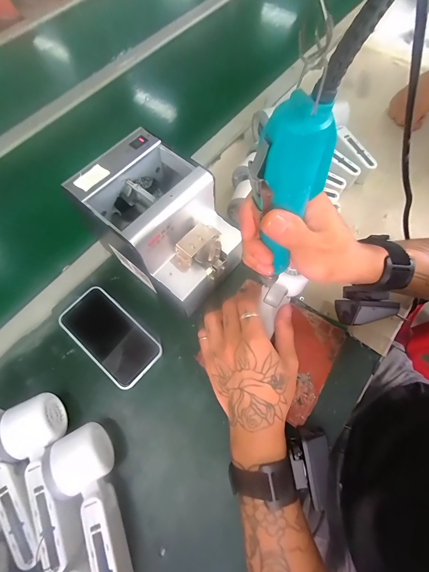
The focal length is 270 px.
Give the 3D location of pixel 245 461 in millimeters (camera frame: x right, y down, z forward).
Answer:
(30, 171, 261)

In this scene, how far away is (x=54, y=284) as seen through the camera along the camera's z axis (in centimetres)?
41.5

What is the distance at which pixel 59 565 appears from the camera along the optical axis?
0.26 metres

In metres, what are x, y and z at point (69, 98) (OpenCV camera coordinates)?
(-0.316, -0.407, 0.584)

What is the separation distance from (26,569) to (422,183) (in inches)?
28.95

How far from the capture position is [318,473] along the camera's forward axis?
266 mm

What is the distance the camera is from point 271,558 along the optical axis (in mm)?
230

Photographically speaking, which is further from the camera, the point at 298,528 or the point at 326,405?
the point at 326,405

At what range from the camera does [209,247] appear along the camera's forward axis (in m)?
0.33

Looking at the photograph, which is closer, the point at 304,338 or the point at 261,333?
the point at 261,333

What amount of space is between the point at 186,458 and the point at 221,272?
23.4 cm

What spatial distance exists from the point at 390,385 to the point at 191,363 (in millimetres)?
359

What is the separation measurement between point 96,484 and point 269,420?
0.643 feet

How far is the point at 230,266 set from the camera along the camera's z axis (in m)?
0.36

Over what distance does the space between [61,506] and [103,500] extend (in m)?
0.04

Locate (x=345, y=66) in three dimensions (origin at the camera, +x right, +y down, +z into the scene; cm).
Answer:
(6.4, -10.8, 13.2)

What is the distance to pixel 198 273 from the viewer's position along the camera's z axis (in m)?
0.33

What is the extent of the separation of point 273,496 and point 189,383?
158 mm

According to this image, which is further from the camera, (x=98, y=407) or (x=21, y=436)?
(x=98, y=407)

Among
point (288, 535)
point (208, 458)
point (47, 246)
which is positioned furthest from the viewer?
point (47, 246)

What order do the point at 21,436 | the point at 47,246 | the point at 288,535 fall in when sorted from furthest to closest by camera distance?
the point at 47,246 > the point at 21,436 > the point at 288,535

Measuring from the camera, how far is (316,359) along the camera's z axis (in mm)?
326

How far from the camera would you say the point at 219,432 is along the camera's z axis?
341 mm
